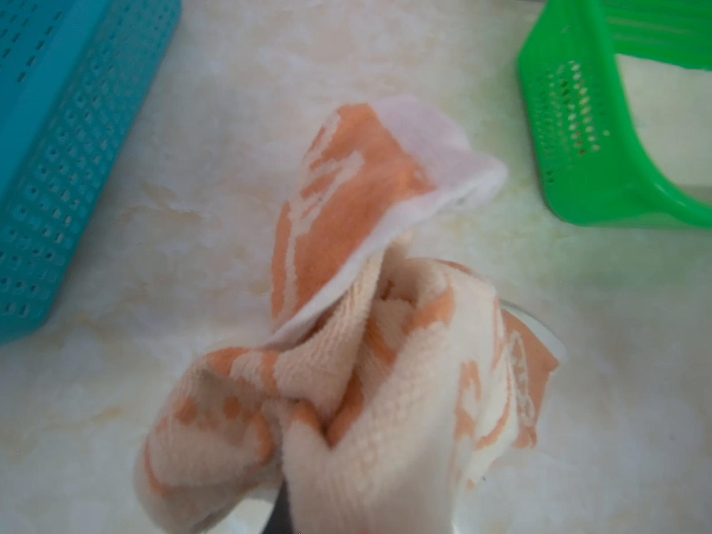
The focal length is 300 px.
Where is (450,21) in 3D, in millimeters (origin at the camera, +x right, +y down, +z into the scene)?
(99, -248, 333)

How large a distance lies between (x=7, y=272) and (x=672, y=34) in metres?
0.613

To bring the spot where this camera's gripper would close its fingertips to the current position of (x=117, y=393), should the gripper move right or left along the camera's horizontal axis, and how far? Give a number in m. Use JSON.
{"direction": "left", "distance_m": 0.147}

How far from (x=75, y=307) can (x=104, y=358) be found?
3.9cm

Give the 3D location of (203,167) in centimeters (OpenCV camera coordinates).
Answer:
(-12.4, -7.5, 22.9)

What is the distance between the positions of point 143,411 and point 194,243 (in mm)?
111

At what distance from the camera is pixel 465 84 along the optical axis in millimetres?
317

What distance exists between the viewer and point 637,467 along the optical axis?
267mm

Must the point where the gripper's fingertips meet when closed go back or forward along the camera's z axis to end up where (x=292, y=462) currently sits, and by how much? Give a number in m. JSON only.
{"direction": "back", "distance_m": 0.035}

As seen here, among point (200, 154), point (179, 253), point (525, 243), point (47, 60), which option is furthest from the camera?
point (525, 243)

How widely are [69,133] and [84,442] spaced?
0.567 ft

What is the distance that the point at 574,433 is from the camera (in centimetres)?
26.0

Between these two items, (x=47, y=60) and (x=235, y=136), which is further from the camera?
(x=235, y=136)

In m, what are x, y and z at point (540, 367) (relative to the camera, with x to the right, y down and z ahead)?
(0.145, 0.075, 0.255)

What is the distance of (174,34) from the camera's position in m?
0.248

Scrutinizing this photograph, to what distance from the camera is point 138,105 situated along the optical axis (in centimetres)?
21.7

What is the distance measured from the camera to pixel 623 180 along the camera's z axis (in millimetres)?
221

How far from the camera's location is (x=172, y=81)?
238 millimetres

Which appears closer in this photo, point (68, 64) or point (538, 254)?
point (68, 64)

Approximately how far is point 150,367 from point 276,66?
256mm

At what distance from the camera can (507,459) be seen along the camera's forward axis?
0.240m

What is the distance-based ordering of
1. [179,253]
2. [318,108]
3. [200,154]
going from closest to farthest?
[179,253], [200,154], [318,108]

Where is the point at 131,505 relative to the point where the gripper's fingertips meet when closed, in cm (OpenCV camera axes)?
(-12.9, 8.8, 7.8)

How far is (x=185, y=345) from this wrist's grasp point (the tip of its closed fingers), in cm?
15.2

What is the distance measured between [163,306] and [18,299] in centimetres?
7.3

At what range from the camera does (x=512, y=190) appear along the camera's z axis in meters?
0.300

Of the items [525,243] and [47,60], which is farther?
[525,243]
